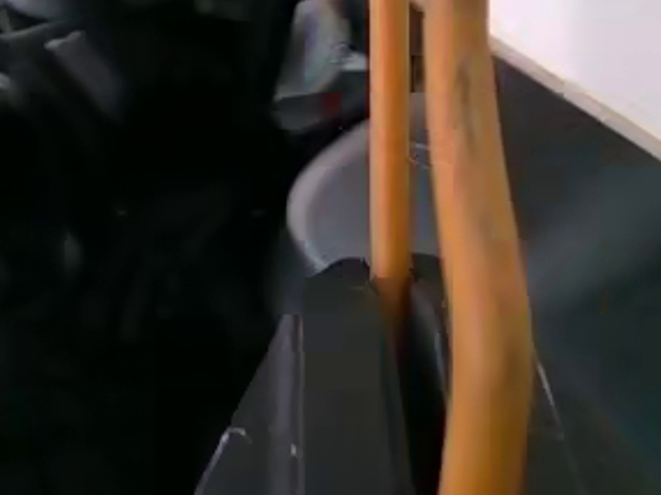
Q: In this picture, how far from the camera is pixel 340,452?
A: ~6.5 centimetres
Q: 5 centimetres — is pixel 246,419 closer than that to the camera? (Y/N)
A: N
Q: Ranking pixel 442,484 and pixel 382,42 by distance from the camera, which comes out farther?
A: pixel 382,42
